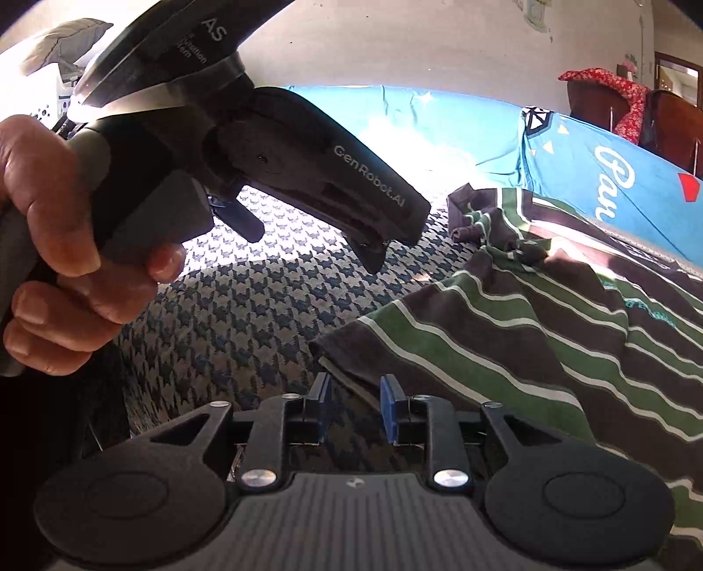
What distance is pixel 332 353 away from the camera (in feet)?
0.668

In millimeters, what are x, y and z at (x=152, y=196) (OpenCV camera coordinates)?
(-76, -40, 102)

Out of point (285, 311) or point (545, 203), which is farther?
point (545, 203)

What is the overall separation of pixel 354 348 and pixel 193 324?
0.417 ft

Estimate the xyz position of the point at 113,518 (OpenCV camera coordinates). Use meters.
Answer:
(-0.043, 0.038, 0.036)

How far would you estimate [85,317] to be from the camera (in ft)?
0.279

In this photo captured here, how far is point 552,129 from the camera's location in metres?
0.420

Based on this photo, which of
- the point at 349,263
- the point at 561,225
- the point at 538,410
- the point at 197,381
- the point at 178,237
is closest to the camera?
the point at 178,237

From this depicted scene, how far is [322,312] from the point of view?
0.815 ft

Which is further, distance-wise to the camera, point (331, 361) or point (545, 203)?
point (545, 203)

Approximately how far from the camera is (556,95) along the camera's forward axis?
1.161 m

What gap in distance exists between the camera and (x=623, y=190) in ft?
1.262

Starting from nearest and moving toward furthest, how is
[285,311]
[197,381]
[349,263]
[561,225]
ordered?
[197,381]
[285,311]
[349,263]
[561,225]

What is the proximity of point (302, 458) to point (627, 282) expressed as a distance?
1.248 feet

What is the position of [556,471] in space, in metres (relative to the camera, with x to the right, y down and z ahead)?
(0.042, 0.035, 0.052)

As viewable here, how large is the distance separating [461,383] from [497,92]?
143.1cm

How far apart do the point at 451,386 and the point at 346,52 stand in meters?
1.100

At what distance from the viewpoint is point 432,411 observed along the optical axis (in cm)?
8.7

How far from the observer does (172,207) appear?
0.113 meters

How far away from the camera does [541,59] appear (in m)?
1.036

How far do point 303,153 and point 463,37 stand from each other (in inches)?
53.50

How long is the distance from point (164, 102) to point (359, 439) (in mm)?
173

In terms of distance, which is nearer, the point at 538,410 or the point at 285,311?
the point at 538,410
